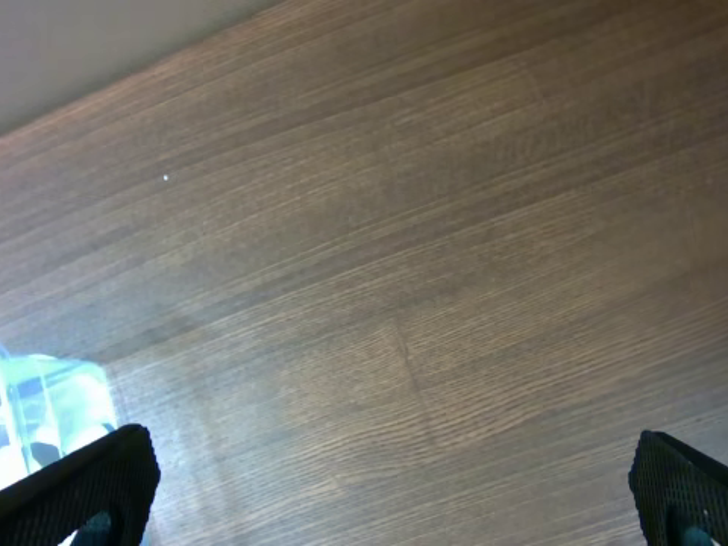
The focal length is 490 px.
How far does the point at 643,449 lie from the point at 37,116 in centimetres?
52.0

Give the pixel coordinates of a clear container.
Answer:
(3,401)

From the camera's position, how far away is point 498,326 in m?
0.343

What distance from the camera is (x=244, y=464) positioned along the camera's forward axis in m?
0.360

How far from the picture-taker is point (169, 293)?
0.394m

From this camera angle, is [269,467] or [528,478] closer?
[528,478]

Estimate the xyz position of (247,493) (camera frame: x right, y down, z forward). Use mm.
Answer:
(-82, 158, 356)

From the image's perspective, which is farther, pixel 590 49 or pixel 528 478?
pixel 590 49

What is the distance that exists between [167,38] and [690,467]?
46.5 centimetres

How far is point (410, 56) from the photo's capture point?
39.1cm

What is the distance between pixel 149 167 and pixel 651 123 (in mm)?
395

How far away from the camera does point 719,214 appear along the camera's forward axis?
327 millimetres

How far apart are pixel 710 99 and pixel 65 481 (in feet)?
1.409

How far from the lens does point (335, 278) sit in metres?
0.371

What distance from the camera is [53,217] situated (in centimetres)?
42.5

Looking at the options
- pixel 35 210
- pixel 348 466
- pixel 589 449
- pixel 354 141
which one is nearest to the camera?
pixel 589 449

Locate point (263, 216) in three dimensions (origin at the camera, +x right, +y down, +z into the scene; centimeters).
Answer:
(-7.8, -4.4, 39.0)

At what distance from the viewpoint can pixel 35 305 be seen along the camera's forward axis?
16.28 inches
